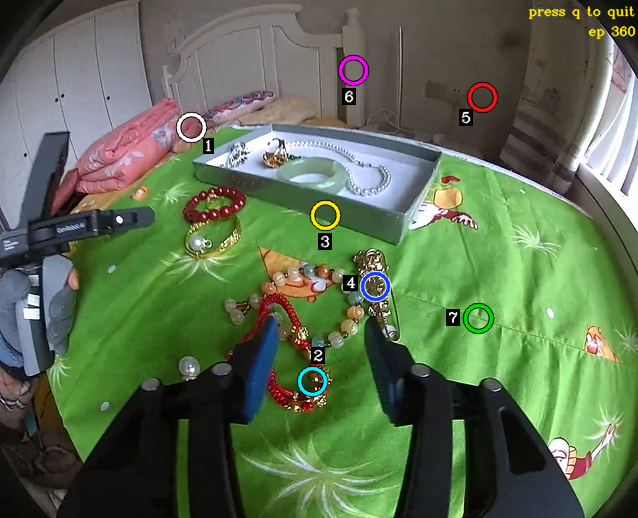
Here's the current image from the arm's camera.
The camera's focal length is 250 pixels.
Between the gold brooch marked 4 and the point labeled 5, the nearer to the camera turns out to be the gold brooch marked 4.
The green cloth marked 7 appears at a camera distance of 13.9 cm.
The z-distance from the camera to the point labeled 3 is 21.8 cm.
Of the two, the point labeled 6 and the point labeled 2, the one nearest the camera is the point labeled 2.
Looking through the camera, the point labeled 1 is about 101.7 cm away.
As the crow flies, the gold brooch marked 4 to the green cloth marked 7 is 7.7 cm.
